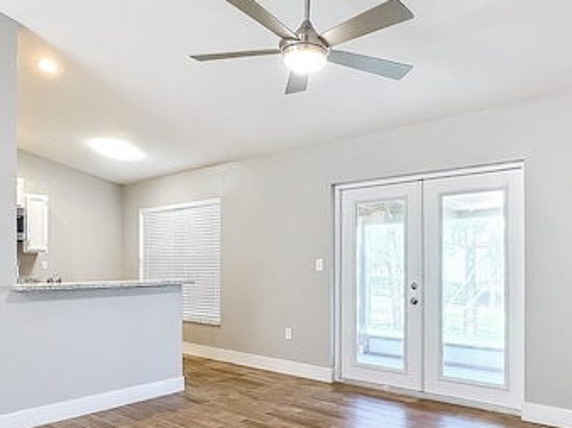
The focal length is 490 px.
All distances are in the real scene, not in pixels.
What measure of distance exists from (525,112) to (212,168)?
3.67 meters

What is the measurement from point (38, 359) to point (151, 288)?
1.08 metres

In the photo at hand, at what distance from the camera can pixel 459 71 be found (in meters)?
3.54

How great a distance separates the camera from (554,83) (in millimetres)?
3552

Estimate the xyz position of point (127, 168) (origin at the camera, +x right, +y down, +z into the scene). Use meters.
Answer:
(-2.12, -0.58, 6.71)

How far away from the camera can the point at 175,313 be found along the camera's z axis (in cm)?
449

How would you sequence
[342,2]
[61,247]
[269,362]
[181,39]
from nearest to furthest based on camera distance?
[342,2] → [181,39] → [269,362] → [61,247]

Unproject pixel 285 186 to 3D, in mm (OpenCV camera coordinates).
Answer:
(-8, -274, 5431)

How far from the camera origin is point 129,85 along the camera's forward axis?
14.5ft

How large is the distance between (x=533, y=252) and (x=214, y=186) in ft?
12.5

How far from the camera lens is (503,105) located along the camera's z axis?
3.95 meters

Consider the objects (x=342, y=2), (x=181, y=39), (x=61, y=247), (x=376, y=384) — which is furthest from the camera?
(x=61, y=247)

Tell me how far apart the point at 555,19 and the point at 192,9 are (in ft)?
7.07

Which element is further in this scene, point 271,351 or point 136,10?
point 271,351

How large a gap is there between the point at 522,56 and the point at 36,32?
11.3 ft

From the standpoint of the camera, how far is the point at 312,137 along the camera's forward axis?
502 centimetres

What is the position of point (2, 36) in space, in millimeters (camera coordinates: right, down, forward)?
(-1992, -1230, 3609)

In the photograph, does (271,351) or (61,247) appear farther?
(61,247)

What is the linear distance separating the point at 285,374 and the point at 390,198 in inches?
85.8

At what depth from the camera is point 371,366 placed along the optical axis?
15.2ft

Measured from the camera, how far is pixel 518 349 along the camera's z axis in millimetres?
3745

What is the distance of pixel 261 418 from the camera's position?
3.66 m
